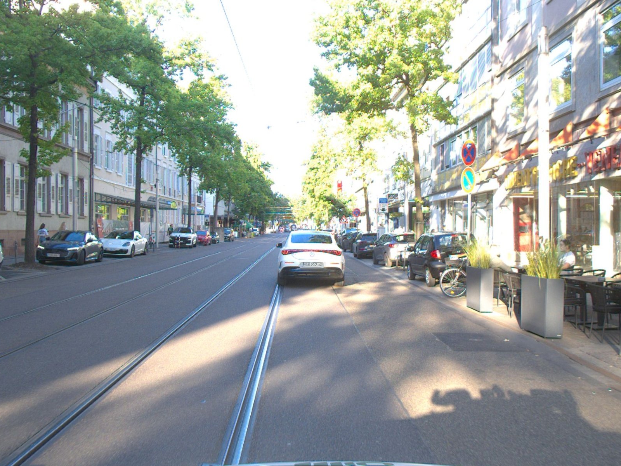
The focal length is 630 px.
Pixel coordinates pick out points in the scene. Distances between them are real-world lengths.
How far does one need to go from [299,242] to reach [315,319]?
5759mm

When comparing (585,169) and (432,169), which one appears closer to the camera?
(585,169)

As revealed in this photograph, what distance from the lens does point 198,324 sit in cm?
1007

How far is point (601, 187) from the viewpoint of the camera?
1811cm

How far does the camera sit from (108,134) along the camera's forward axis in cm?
4809

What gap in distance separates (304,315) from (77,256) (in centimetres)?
1864

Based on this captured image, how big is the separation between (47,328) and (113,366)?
3.18 meters

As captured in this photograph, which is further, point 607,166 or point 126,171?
point 126,171

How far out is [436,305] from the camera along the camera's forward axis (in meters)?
13.3

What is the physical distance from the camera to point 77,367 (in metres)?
6.82

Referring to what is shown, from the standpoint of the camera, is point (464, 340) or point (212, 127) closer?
point (464, 340)

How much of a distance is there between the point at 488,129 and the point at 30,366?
81.0 ft

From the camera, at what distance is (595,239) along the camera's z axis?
18199mm

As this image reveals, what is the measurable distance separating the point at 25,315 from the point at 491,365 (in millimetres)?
7922

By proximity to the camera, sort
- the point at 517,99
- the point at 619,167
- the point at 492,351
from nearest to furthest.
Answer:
1. the point at 492,351
2. the point at 619,167
3. the point at 517,99

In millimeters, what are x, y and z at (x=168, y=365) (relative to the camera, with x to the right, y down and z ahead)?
(-1573, 1390, 6931)

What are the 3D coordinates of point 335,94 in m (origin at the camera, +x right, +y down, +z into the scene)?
(0.93, -5.01, 23.76)

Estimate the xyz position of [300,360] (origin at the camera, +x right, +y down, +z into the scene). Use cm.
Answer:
(-11, 140, 723)

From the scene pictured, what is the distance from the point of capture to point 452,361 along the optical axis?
7446mm

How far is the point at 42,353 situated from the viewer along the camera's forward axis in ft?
25.1

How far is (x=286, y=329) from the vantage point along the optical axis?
9.52 meters

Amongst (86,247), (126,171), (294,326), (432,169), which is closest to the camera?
(294,326)

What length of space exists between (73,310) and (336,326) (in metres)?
5.02
